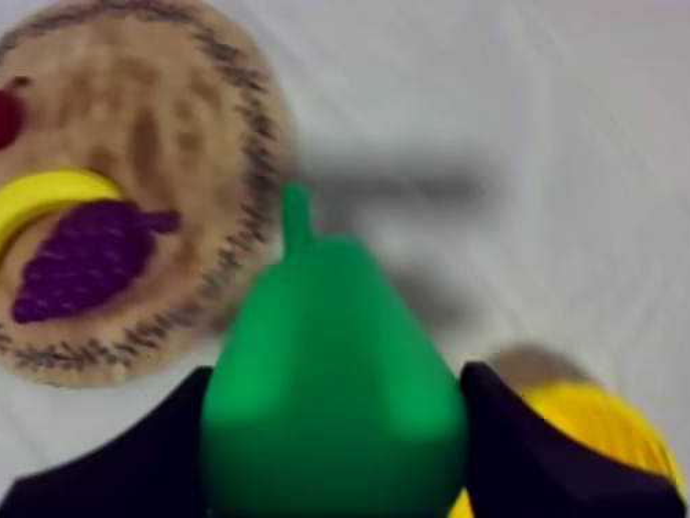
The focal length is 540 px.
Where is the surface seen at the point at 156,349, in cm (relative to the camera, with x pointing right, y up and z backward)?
(-12.6, -6.0, -33.9)

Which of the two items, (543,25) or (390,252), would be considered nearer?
(390,252)

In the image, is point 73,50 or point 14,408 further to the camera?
point 73,50

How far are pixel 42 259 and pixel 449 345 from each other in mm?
281

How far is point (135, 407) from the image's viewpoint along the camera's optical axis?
1.125 ft

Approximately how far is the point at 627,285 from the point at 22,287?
0.441m

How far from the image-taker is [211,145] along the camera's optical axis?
0.359 metres

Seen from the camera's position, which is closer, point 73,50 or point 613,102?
point 73,50

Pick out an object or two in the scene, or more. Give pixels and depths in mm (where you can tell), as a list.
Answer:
- pear (324, 331)
- cloth (654, 166): 390 mm

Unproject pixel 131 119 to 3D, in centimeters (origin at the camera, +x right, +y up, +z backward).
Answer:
(-15.6, 10.2, -36.1)

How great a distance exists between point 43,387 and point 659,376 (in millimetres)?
474

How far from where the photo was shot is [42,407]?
0.336 meters

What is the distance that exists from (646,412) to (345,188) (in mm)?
297

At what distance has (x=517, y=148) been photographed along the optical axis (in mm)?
381

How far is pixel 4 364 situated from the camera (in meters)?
0.329

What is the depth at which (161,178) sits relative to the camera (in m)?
0.358

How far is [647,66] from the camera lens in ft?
1.310

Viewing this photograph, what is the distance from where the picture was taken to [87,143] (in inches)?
14.07
